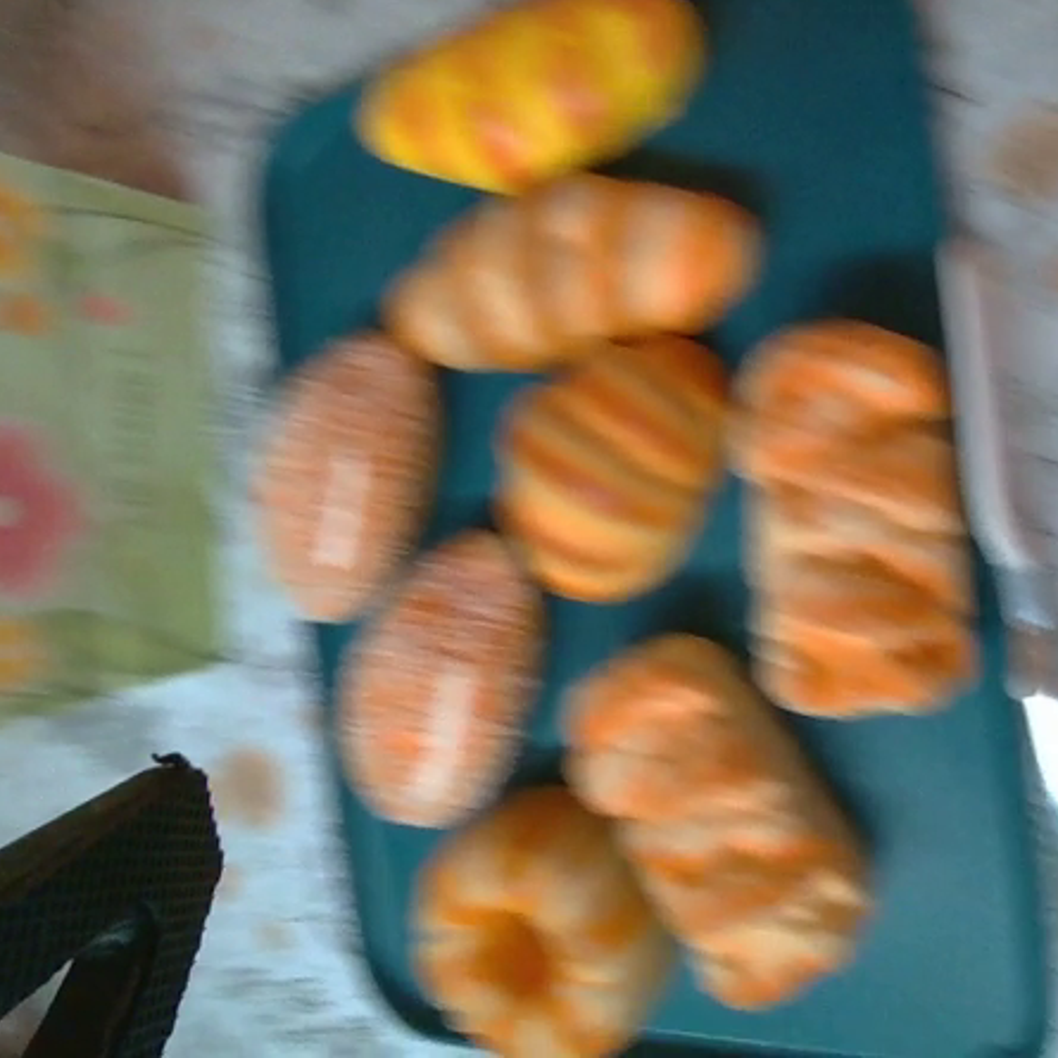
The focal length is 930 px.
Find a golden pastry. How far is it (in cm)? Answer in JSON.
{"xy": [441, 676], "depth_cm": 30.5}
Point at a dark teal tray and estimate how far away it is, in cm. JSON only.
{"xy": [804, 124], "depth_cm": 29.5}
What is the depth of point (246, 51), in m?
0.40
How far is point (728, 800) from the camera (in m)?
0.27
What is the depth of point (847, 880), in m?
0.27
